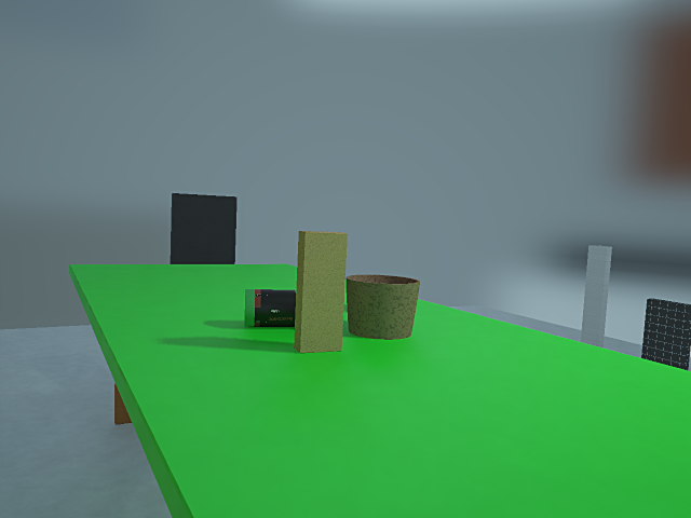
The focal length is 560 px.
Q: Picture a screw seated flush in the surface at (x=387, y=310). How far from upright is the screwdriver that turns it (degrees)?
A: 84 deg.
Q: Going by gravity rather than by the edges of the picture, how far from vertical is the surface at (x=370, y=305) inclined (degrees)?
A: 6 deg.
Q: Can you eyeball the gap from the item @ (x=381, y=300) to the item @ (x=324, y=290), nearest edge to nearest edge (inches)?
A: 2.9 in.
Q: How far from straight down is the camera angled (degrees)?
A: 85 deg.
